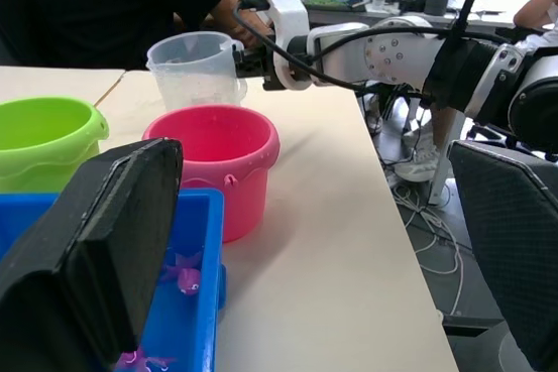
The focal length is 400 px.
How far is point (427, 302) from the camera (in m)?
0.296
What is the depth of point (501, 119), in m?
0.328
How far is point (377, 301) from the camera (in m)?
0.296
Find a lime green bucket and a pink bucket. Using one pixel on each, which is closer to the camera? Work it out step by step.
Lime green bucket: pixel (42, 150), depth: about 29.6 cm
Pink bucket: pixel (230, 142), depth: about 36.6 cm
Compare the depths: 29.6 < 36.6
Answer: lime green bucket
